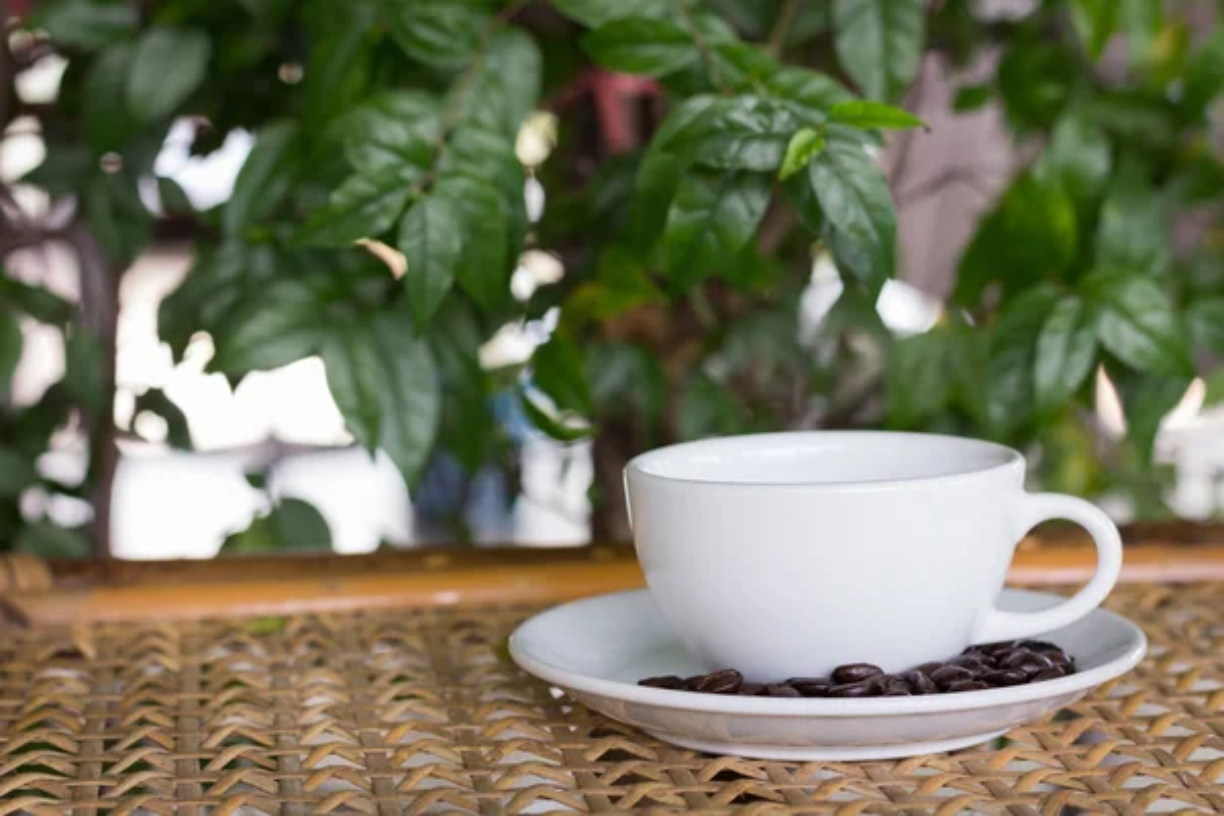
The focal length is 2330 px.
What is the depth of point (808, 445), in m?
0.646
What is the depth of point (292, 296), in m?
0.771
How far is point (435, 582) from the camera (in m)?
0.754
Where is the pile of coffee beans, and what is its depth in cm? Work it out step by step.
Location: (904, 682)
Opposite edges: (639, 682), (1072, 661)
Span in pixels = √((1072 - 639)² + (682 - 661)²) = 434 px
True span ≈ 10.7 cm
Depth = focal length · true span / span in pixels = 2330 · 10.7 / 434 = 57.4 cm
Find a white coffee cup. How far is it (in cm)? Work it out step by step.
Location: (845, 547)
Opposite edges: (637, 543), (1118, 551)
Span in pixels = √((1118 - 637)² + (551 - 543)²) = 481 px
True span ≈ 11.8 cm
Depth = focal length · true span / span in pixels = 2330 · 11.8 / 481 = 57.2 cm
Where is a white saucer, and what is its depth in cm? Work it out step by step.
Location: (798, 725)
Opposite edges: (511, 651), (1129, 670)
Span in pixels = √((1129 - 511)² + (670 - 651)²) = 618 px
True span ≈ 14.7 cm
Depth = focal length · true span / span in pixels = 2330 · 14.7 / 618 = 55.4 cm
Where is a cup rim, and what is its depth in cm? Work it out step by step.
Location: (825, 435)
Opposite edges: (625, 468), (1021, 455)
Span in pixels = √((1021 - 625)² + (468 - 455)²) = 396 px
True span ≈ 10.3 cm
Depth = focal length · true span / span in pixels = 2330 · 10.3 / 396 = 60.6 cm
